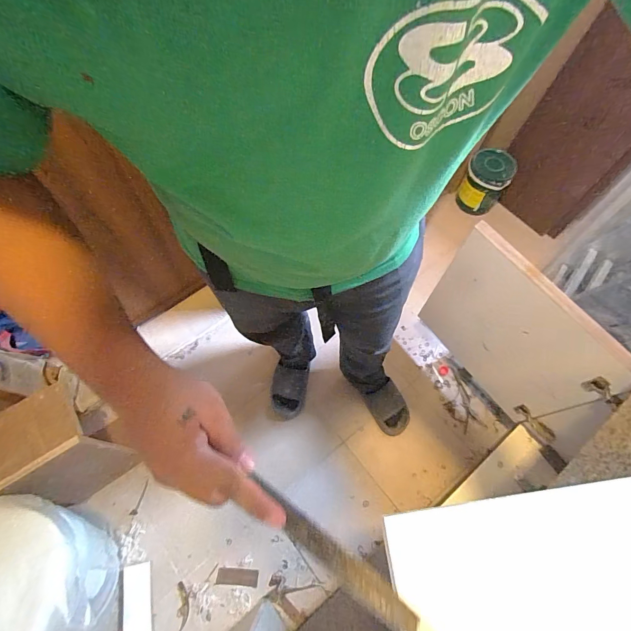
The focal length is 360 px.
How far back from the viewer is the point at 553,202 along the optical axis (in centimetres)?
144.2

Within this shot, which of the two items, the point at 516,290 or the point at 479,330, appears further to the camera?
the point at 479,330

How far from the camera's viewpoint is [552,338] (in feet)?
2.562

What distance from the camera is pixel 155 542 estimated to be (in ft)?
3.480

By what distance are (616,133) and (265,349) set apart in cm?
145.1

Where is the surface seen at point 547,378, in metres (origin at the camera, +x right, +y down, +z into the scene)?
(0.558, 0.153, 0.857)

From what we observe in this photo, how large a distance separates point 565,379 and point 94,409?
4.543 feet

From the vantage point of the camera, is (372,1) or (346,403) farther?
(346,403)

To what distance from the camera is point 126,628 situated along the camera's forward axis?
0.954 m

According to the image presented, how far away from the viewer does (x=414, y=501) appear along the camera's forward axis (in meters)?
1.082

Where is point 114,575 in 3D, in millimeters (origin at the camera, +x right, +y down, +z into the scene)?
(-567, 732, 998)

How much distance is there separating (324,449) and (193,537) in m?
0.472

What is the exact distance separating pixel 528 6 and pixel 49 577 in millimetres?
1009

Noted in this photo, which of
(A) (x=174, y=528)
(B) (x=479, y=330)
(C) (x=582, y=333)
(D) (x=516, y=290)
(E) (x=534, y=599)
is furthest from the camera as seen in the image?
(A) (x=174, y=528)

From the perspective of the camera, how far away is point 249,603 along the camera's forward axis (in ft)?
3.219

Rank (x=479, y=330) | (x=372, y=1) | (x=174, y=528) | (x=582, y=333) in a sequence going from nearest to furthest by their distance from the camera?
(x=372, y=1)
(x=582, y=333)
(x=479, y=330)
(x=174, y=528)

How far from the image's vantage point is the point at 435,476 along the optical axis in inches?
44.07

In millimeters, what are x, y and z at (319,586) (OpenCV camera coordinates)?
(12, 762, 990)

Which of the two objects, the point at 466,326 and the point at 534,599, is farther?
the point at 466,326

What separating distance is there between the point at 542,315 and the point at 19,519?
115.6 cm

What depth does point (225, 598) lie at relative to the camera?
99.4 centimetres

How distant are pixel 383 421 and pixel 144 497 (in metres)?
0.789

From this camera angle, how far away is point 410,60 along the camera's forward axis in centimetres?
18.2
